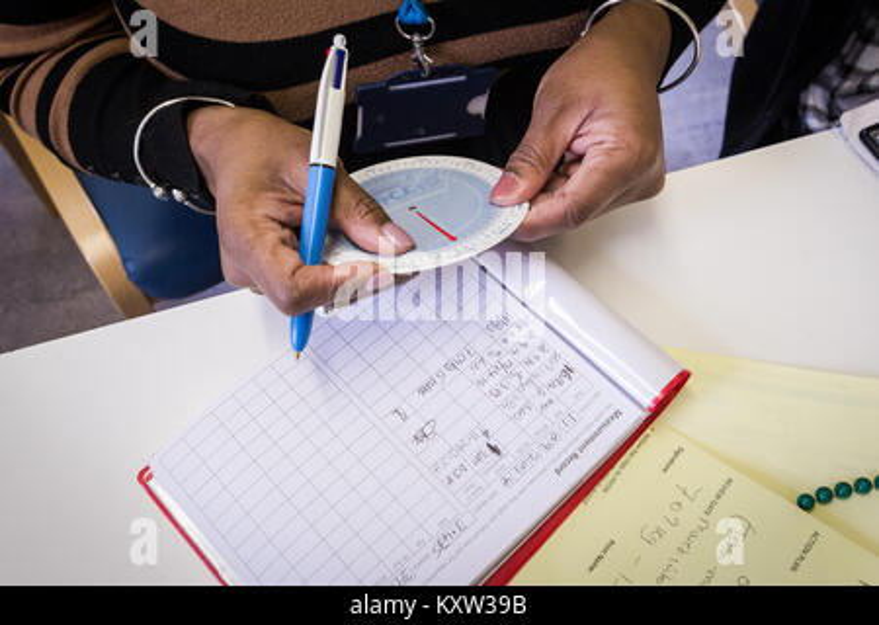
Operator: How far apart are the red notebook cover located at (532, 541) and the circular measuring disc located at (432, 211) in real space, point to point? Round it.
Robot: 14 centimeters
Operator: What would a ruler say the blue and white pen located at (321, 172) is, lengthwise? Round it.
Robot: 13 centimeters
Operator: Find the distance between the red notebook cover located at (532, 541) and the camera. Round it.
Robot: 31 centimeters
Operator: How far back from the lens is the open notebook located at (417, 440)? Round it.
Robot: 32 centimeters
